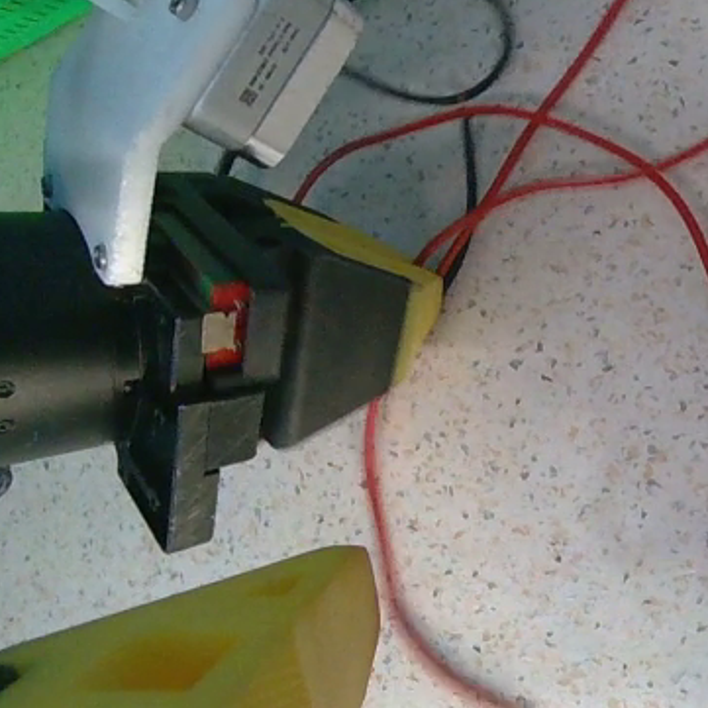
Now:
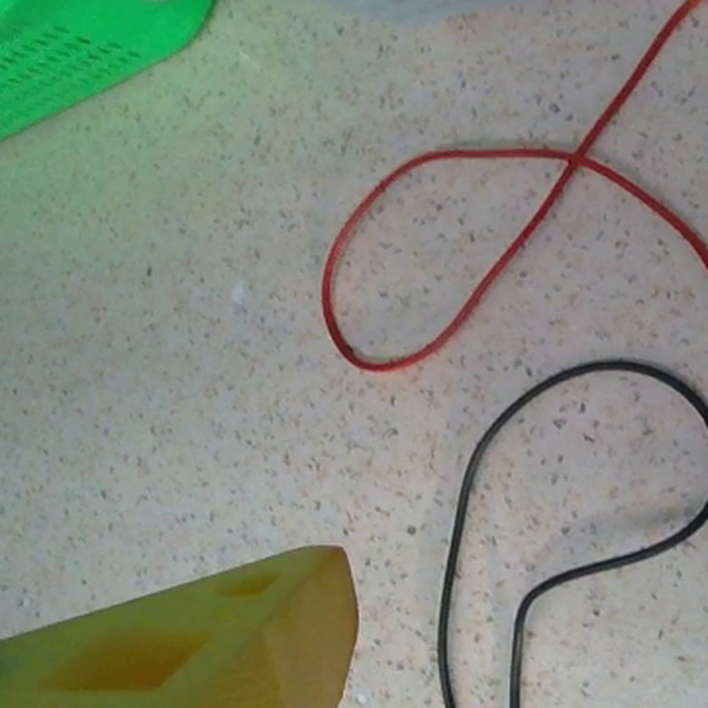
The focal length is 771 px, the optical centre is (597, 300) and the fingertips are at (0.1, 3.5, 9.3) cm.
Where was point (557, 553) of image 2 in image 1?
[516, 499]
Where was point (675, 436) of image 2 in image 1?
[636, 370]
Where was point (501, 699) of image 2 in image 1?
[462, 653]
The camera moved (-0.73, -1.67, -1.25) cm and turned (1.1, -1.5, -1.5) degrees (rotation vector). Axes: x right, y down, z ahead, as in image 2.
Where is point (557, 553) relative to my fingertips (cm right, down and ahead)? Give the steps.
Same point in image 1: (516, 499)
Lens distortion: small
Corrected for the turn = (516, 499) rotated by (-1.1, 1.5, 1.5) degrees = (531, 512)
Disparity in y = 512 - 553 = -41 px
Pixels from centre = 512 - 300 = 212 px
Depth = (focal length * move down - pixels from centre * move ahead) / disparity = (771 * (-1.67) - 212 * (-1.25)) / (-41) = (-1287.57 - (-265)) / (-41) = -1022.57 / (-41) = 24.9 cm
Right of the camera = (x - centre x) * depth / focal length = (557 - 597) * 24.9 / 771 = -1.3 cm
Down from the camera = (y - centre y) * depth / focal length = (553 - 300) * 24.9 / 771 = 8.2 cm
Offset = (right, down, depth) - fingertips = (-1.3, 8.2, 24.9) - (0.1, 3.5, 9.3) = (-1.4, 4.7, 15.6) cm
Between the fingers? no
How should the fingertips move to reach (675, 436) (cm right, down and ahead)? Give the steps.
Same point in image 1: (636, 370)
Lens distortion: small
Corrected for the turn = (636, 370) rotated by (-1.1, 1.5, 1.5) degrees = (654, 386)
Disparity in y = 386 - 436 = -50 px
Pixels from centre = 386 - 300 = 86 px
Depth = (focal length * move down - pixels from centre * move ahead) / disparity = (771 * (-1.67) - 86 * (-1.25)) / (-50) = (-1287.57 - (-107.5)) / (-50) = -1180.07 / (-50) = 23.6 cm
Right of the camera = (x - centre x) * depth / focal length = (675 - 597) * 23.6 / 771 = 2.4 cm
Down from the camera = (y - centre y) * depth / focal length = (436 - 300) * 23.6 / 771 = 4.2 cm
Offset = (right, down, depth) - fingertips = (2.4, 4.2, 23.6) - (0.1, 3.5, 9.3) = (2.3, 0.7, 14.3) cm
Between the fingers? no
